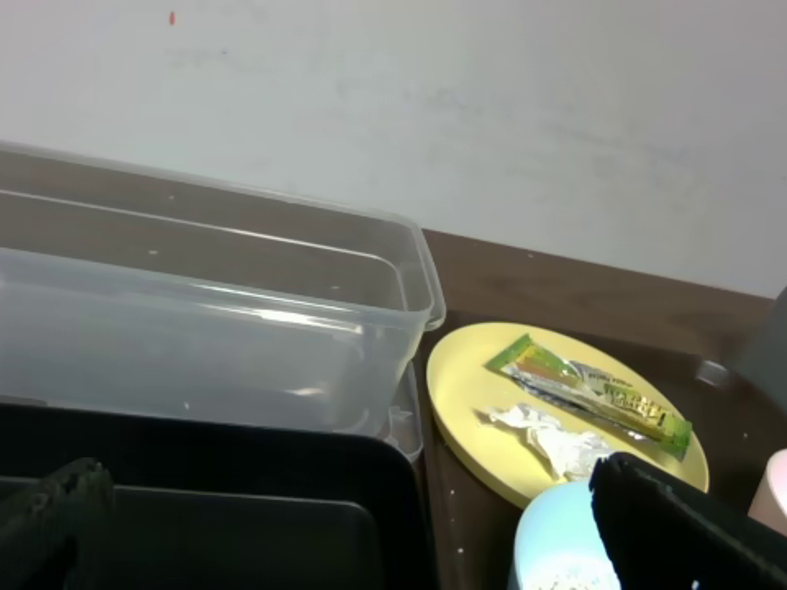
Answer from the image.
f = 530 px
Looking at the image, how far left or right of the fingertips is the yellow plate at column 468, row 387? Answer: Right by 84 mm.
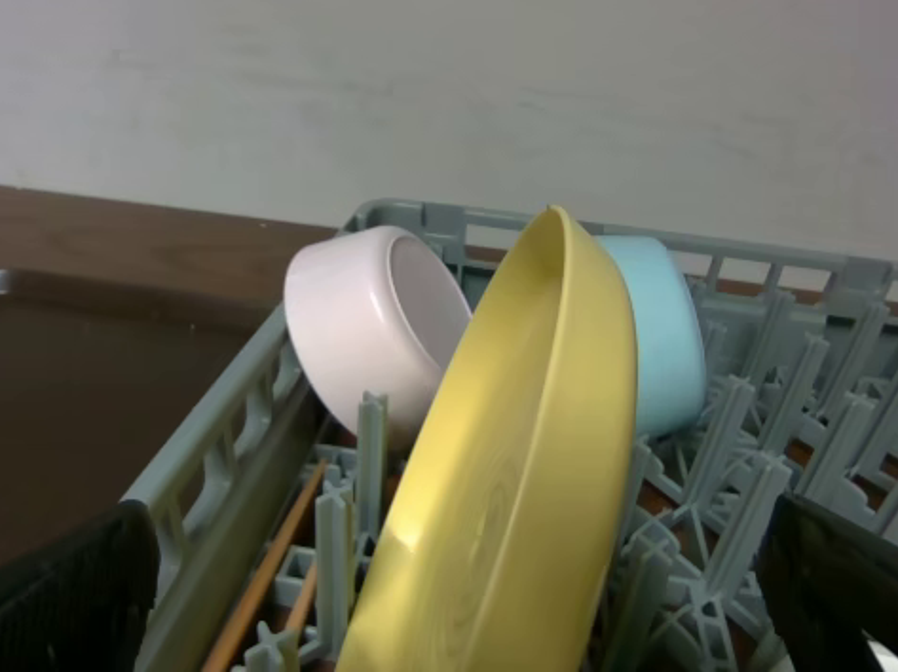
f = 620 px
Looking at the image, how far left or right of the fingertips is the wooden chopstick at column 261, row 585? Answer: Left by 79 mm.
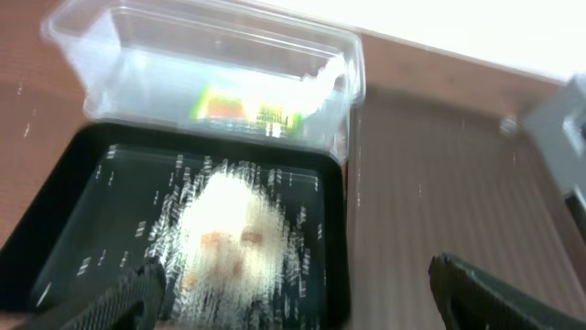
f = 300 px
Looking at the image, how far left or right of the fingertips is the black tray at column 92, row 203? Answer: Left by 200 mm.
